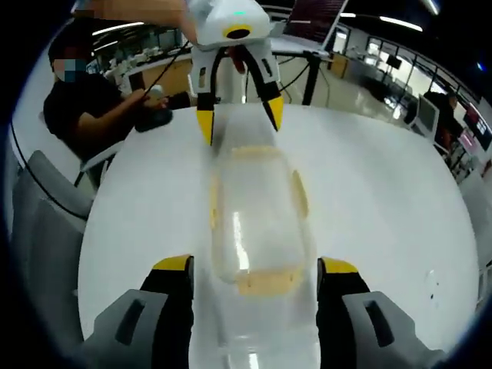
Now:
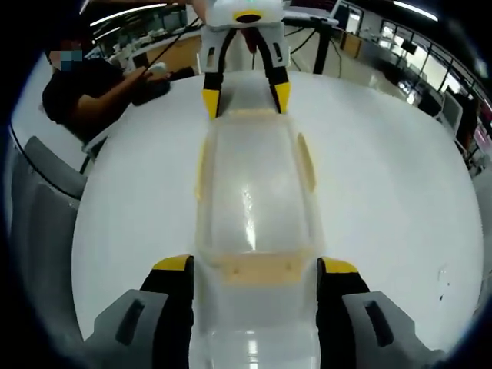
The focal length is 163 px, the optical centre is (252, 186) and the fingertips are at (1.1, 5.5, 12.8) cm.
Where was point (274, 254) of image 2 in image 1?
[277, 268]
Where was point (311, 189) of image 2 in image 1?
[305, 216]
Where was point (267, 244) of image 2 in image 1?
[271, 260]
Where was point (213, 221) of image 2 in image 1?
[224, 244]
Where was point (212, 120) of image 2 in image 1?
[208, 145]
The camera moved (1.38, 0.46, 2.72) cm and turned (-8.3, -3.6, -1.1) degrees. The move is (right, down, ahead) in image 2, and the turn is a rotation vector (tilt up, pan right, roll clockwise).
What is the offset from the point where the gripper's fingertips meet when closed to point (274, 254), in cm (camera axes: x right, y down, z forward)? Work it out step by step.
Same point in image 1: (277, 268)
Lens distortion: too large to triangulate
Estimated depth ≈ 13.0 cm
Right of the camera ≈ 1.9 cm
Down from the camera ≈ 5.8 cm
Offset = (right, down, depth) - fingertips = (1.9, 5.8, 13.0) - (1.1, 5.5, 12.8) = (0.8, 0.3, 0.2) cm
Is that point where the fingertips would close? yes
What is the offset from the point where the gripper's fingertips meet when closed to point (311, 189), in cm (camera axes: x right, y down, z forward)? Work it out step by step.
Same point in image 1: (305, 216)
Lens distortion: small
With the camera's turn undone = (305, 216) rotated by (8.3, 3.6, 1.1) degrees = (315, 194)
Disparity in y = 194 - 189 = 5 px, too small to triangulate
Estimated depth ≈ 15.8 cm
Right of the camera ≈ 6.0 cm
Down from the camera ≈ 0.3 cm
Offset = (right, down, depth) - fingertips = (6.0, 0.3, 15.8) - (1.1, 5.5, 12.8) = (4.9, -5.2, 3.0) cm
Is that point where the fingertips would close? no
